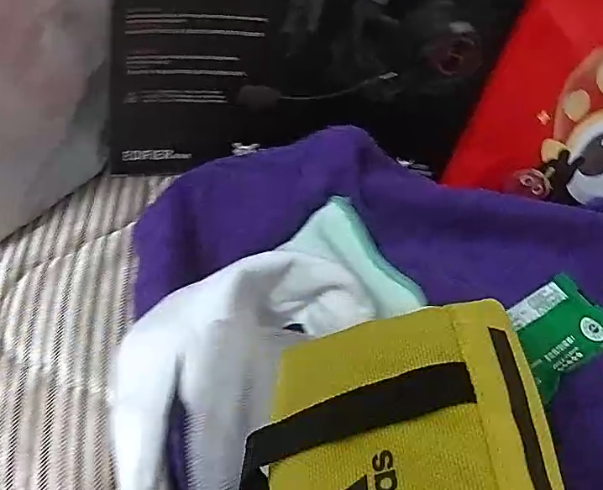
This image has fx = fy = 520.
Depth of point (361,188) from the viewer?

26.4 cm

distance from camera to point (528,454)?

8.3 cm

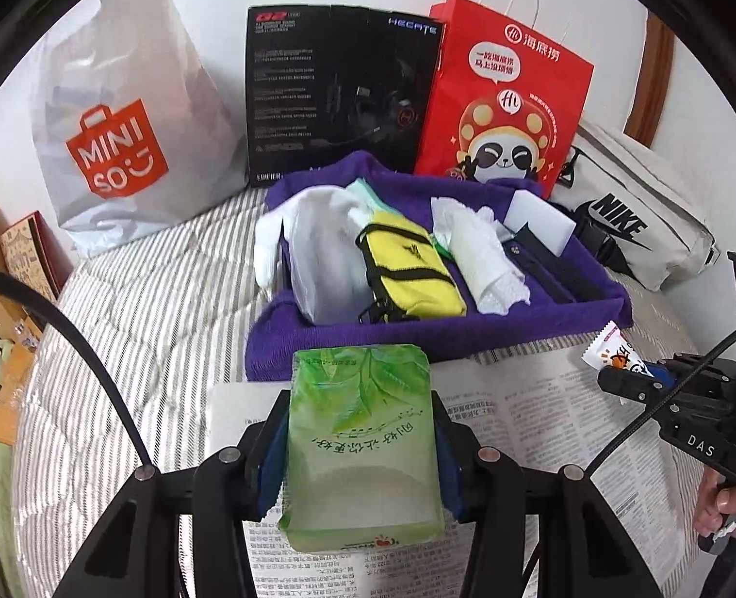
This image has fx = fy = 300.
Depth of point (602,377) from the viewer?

16.0 cm

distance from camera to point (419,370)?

10.4 cm

